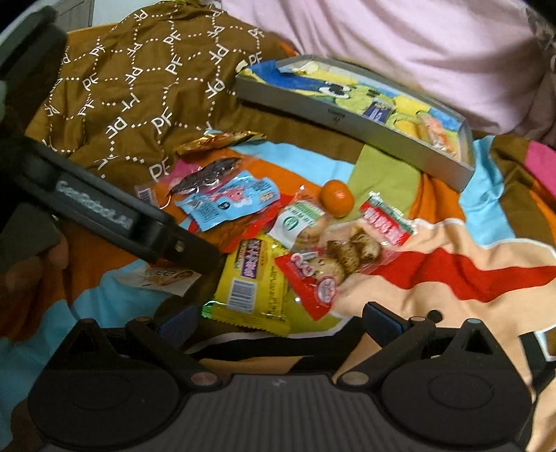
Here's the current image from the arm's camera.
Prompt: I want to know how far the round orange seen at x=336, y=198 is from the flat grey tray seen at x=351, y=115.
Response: 115 millimeters

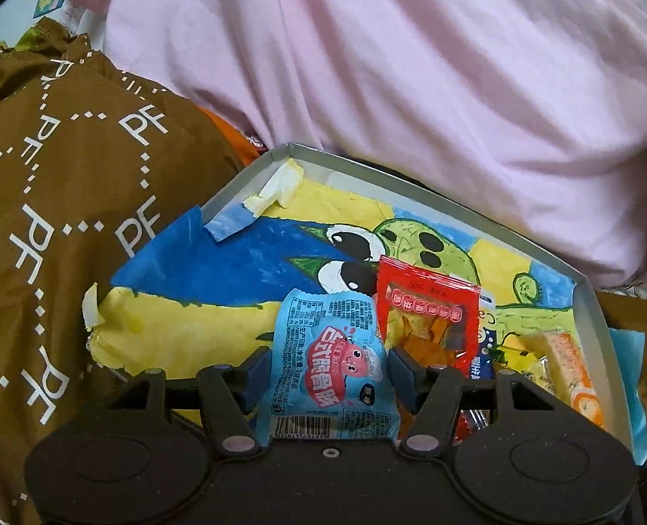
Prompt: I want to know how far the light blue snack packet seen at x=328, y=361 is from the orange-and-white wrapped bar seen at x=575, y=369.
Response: 182 millimeters

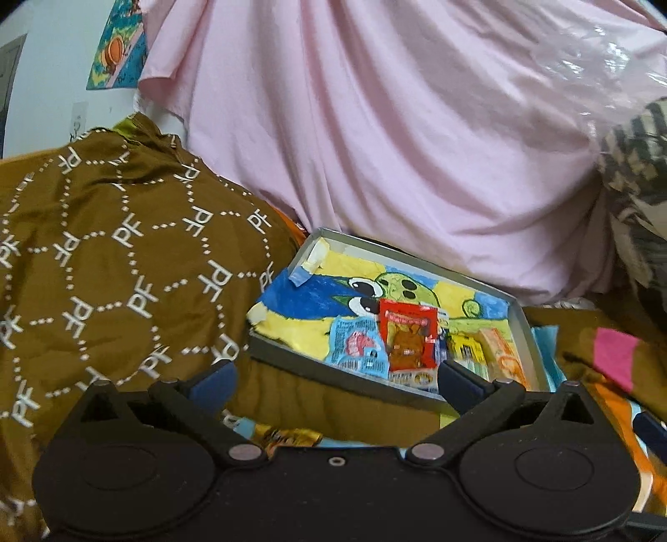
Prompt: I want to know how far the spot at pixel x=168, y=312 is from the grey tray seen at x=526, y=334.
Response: 458 millimeters

